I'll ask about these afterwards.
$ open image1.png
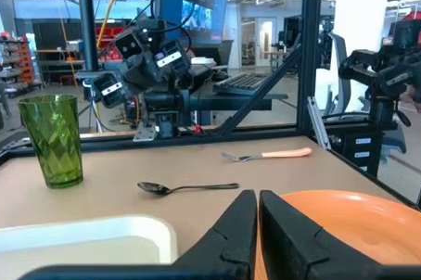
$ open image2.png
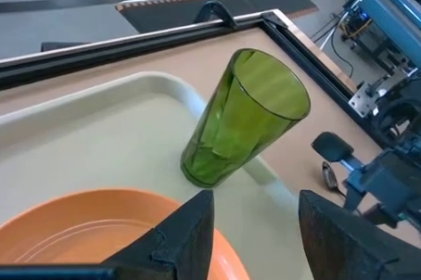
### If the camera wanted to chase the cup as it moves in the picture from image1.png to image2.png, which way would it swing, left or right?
right

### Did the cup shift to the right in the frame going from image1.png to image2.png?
yes

